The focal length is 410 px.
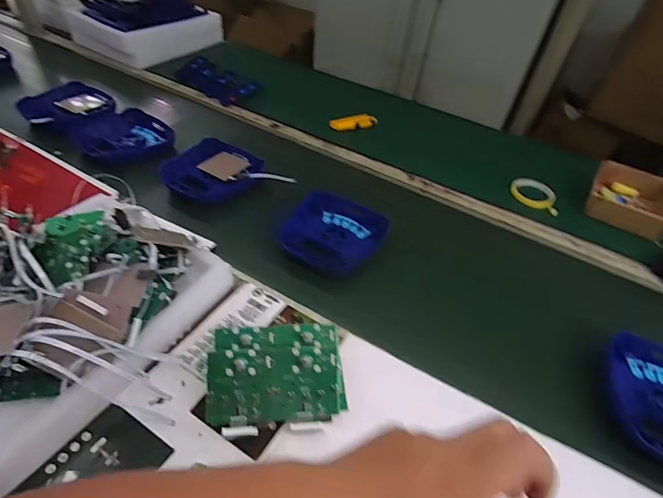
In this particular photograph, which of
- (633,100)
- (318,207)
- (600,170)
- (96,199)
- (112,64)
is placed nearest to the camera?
(96,199)

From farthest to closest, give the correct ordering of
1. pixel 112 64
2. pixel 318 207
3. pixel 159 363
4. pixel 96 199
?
pixel 112 64
pixel 318 207
pixel 96 199
pixel 159 363

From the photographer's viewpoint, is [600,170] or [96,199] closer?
[96,199]

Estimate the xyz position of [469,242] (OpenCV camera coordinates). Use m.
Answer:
(0.271, -0.012, 0.808)

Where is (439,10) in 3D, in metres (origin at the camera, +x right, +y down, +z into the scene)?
(0.465, -1.033, 1.781)

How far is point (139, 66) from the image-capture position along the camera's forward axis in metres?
1.11

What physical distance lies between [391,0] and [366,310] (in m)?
1.56

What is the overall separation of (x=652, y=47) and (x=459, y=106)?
80.0cm

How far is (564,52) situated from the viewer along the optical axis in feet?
5.80

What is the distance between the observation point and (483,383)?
0.76 meters

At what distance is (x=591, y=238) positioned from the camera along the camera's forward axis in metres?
0.82

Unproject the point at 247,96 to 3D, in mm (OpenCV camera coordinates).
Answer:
(-219, -399, 1063)

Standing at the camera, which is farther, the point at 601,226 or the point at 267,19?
the point at 267,19

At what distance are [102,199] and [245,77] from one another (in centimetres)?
62.0

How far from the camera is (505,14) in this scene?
1726 millimetres

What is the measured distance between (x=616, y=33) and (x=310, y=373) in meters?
2.05

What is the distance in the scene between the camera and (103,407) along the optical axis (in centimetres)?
46.5

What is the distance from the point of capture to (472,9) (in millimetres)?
1743

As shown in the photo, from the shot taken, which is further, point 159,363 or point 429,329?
point 429,329

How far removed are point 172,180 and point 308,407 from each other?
1.680ft

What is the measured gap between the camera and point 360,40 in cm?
198.9

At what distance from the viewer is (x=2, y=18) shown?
1.52m

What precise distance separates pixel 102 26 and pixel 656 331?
4.856 feet
